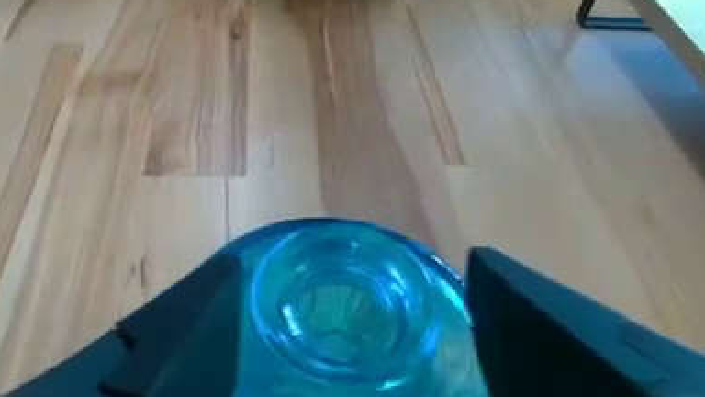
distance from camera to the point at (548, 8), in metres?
Around 0.383 metres.
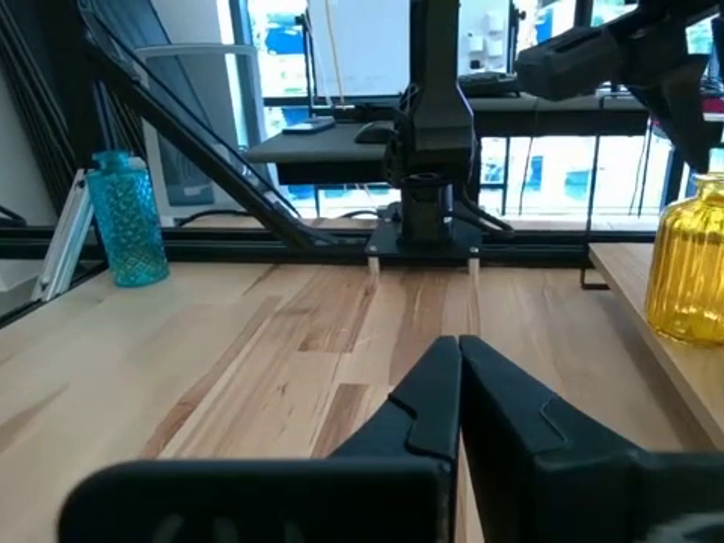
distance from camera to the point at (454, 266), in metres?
Around 0.528 metres.
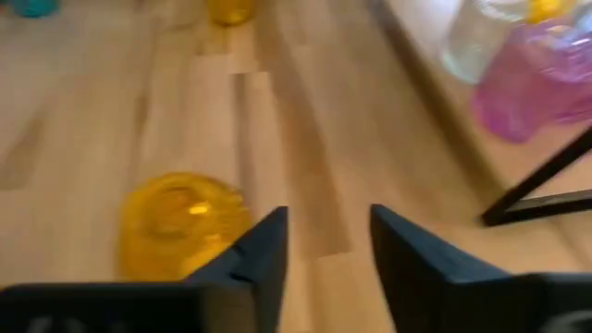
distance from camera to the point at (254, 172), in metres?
Around 0.279 metres.
